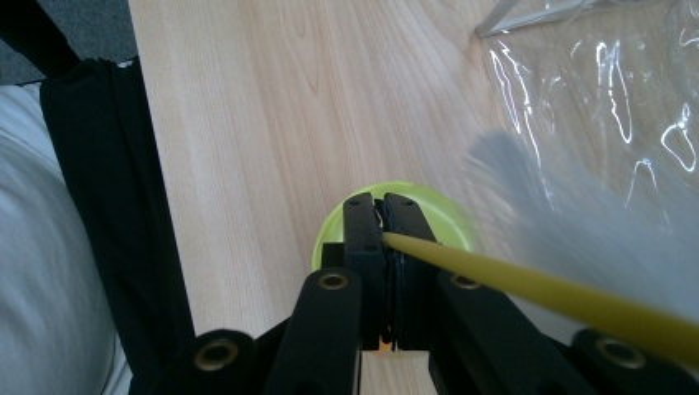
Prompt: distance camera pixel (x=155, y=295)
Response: approximately 11.8 inches

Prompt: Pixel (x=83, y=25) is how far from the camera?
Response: approximately 39.5 inches

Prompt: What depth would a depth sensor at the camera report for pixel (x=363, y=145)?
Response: approximately 10.8 inches

